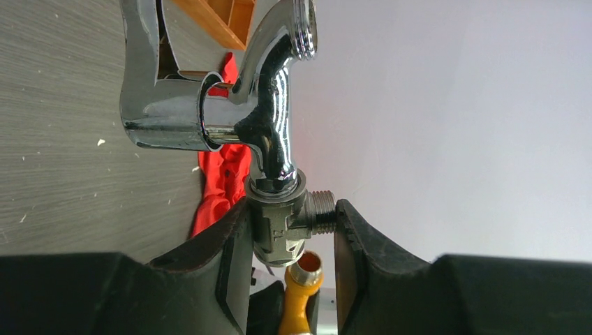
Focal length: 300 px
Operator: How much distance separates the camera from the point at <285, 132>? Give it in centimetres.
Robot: 10.3
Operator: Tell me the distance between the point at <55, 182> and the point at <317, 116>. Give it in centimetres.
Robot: 63.2
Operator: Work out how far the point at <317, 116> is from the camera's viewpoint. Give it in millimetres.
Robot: 831
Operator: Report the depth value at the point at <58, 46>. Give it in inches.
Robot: 10.8
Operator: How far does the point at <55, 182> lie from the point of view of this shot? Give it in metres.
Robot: 0.299
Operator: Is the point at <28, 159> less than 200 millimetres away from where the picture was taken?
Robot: No.
